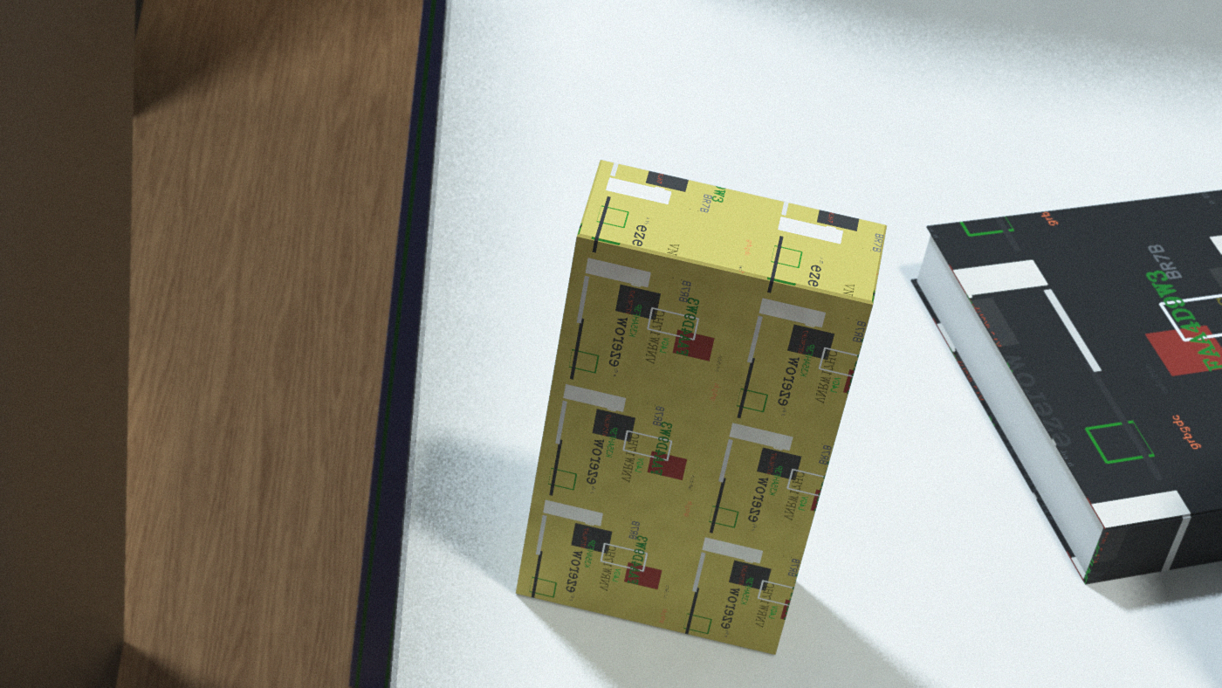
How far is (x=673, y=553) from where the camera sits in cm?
92.6

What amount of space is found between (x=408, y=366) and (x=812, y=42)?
1.205 feet

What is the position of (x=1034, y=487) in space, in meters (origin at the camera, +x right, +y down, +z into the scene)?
(0.163, 0.055, 1.030)

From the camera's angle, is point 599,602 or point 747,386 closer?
point 747,386

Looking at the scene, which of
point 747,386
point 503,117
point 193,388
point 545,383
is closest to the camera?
point 747,386

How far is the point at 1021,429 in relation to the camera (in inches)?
40.74

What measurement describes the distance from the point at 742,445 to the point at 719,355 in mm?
40

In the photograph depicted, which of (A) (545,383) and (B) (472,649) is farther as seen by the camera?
(A) (545,383)

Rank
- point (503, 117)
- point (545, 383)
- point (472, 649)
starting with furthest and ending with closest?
point (503, 117) → point (545, 383) → point (472, 649)

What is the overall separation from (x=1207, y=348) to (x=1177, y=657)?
140 mm

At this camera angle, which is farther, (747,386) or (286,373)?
(286,373)

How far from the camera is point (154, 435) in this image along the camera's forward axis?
5.938ft

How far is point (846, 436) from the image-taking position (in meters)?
1.037

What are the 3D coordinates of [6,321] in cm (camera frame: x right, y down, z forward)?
(-22.3, -0.8, 98.7)

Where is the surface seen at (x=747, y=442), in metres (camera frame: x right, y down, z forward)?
(0.045, 0.032, 0.884)

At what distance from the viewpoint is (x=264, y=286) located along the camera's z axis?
6.330ft

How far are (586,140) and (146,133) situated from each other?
954 millimetres

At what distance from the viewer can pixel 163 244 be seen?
194.7 centimetres

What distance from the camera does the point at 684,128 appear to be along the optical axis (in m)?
1.161

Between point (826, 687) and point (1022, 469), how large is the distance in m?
0.143

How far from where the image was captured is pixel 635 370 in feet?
2.860

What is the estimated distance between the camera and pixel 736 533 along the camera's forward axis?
91.4 cm

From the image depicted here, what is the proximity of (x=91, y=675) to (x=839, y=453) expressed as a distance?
601mm
